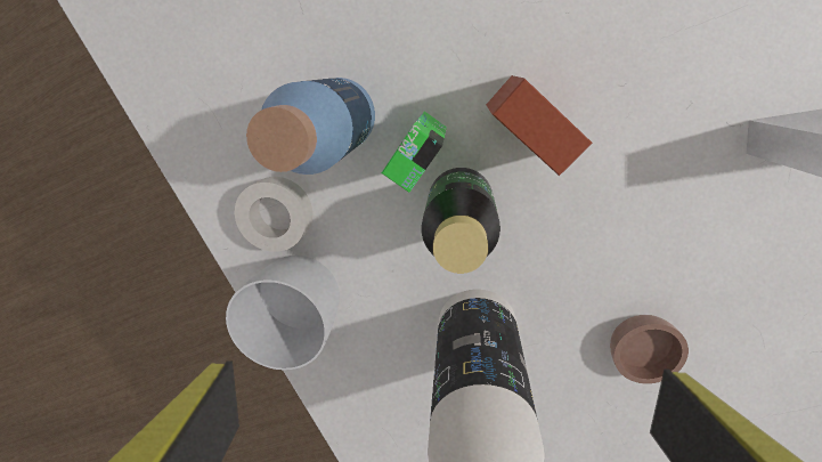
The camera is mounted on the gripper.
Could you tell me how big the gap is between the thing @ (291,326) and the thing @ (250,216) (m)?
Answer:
0.009
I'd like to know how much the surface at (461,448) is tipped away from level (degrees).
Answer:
65
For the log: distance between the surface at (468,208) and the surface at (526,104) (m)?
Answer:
0.064
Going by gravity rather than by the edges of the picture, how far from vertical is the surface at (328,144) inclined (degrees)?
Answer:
26
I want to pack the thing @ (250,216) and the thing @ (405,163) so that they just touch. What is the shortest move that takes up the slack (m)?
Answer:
0.081
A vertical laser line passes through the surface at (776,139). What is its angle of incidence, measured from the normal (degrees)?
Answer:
90
